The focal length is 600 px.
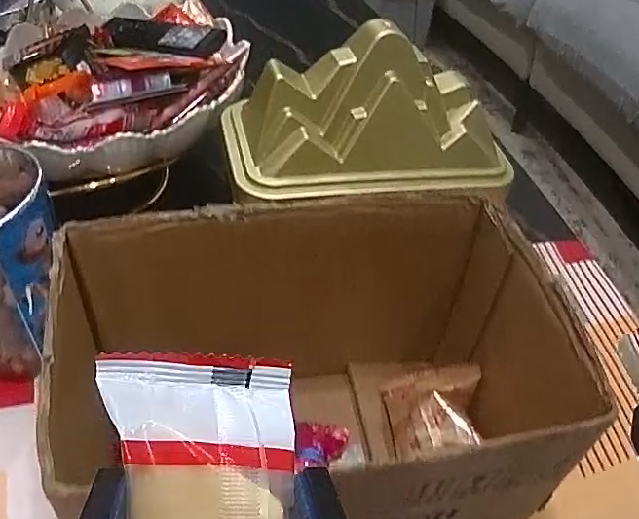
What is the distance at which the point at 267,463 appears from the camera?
115 mm

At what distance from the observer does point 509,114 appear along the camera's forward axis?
4.939 feet

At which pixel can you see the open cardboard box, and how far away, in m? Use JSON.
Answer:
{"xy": [422, 275], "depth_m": 0.350}

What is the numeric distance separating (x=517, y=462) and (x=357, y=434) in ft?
0.522

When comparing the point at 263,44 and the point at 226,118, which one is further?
the point at 263,44

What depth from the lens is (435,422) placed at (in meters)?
0.329

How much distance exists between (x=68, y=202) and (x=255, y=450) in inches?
17.97

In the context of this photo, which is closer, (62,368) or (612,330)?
(62,368)

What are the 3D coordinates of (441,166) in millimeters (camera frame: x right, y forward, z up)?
(86, 410, 65)

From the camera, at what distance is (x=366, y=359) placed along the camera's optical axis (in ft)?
1.298

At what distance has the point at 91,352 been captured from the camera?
0.302 m

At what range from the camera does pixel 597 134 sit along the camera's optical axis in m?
1.150

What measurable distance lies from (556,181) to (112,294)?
1.221 m

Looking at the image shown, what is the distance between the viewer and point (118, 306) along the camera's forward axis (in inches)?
12.31

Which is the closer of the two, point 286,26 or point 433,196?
point 433,196

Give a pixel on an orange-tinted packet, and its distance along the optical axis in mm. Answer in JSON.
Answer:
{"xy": [426, 406], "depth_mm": 335}

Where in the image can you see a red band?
[203,455]

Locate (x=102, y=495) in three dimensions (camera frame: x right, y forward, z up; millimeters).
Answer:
(-38, 97, -42)

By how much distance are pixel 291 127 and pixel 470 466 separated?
0.250 meters

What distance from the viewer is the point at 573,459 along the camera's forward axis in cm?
23.7
